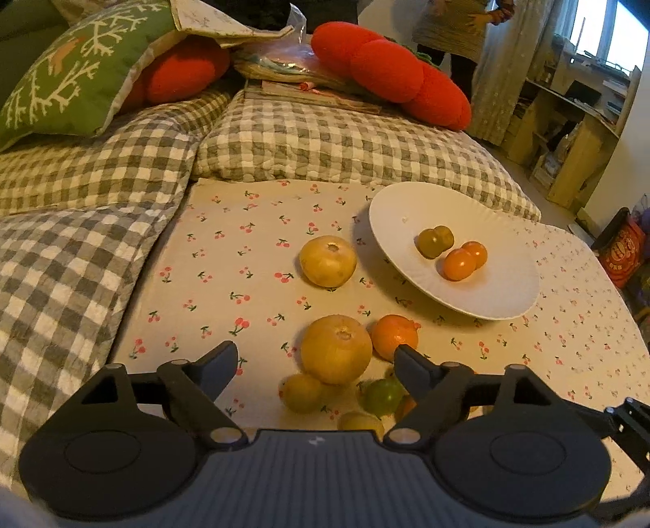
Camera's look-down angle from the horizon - 45°
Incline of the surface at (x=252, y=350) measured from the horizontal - 0°
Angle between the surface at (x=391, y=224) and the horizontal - 28°
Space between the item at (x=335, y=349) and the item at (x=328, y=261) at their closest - 52 mm
